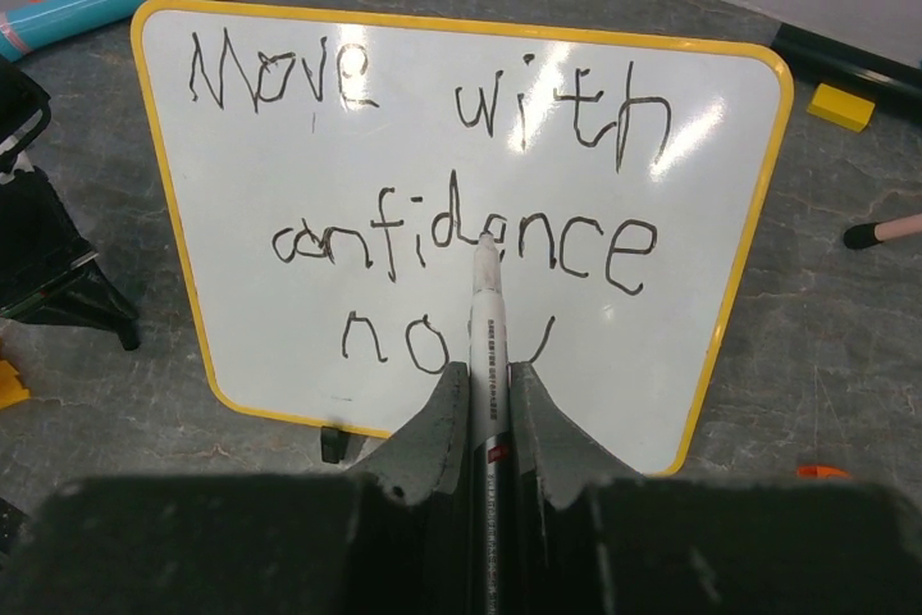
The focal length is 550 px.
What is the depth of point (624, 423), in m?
0.367
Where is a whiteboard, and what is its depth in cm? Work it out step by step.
Location: (391, 133)
Endpoints: (169, 212), (742, 262)
Size in the image = √((742 − 169)² + (262 − 212)²) = 575 px
Real size ≈ 34.7 cm
Depth = focal length × real size / size in the image = 550 × 34.7 / 575 = 33.2 cm
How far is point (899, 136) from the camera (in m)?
0.489
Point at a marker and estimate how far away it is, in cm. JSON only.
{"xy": [488, 359], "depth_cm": 13.5}
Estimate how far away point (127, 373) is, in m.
0.454
